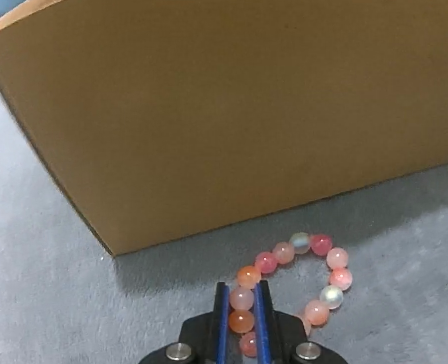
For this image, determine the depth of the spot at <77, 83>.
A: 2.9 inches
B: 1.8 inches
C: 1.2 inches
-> A
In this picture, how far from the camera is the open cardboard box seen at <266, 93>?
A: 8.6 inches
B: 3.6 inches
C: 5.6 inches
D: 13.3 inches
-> B
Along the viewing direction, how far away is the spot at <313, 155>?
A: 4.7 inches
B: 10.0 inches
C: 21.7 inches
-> A
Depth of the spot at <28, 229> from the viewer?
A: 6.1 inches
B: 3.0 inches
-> A
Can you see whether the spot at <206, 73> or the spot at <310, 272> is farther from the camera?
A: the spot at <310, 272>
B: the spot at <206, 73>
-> A
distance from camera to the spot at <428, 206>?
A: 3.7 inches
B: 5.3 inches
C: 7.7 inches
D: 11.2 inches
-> B
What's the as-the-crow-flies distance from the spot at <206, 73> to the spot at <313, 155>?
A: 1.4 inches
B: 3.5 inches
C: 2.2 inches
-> C
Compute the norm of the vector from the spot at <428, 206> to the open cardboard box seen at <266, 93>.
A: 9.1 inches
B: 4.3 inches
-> B
